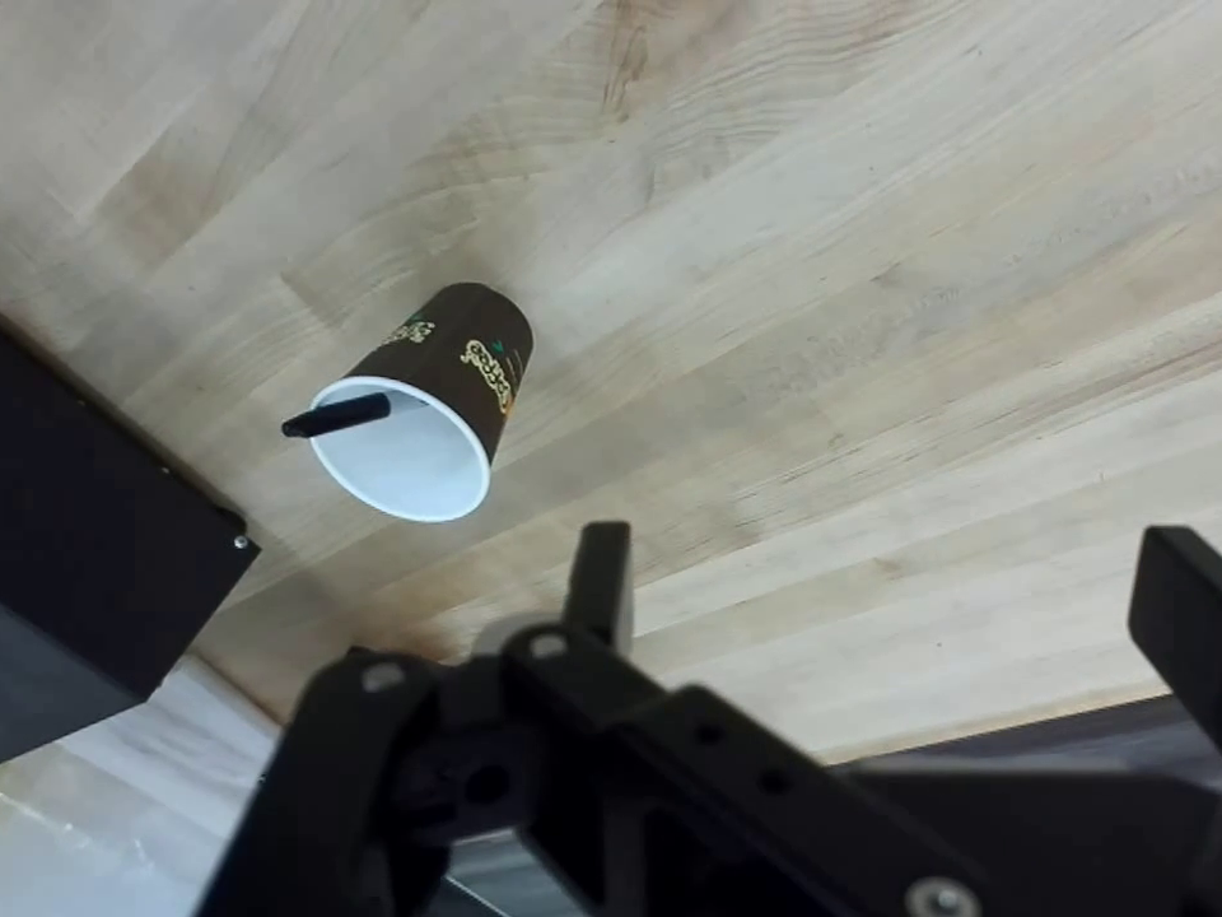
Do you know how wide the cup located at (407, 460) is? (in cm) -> 7.9
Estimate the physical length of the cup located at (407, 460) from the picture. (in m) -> 0.124
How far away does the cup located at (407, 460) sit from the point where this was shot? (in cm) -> 48.2
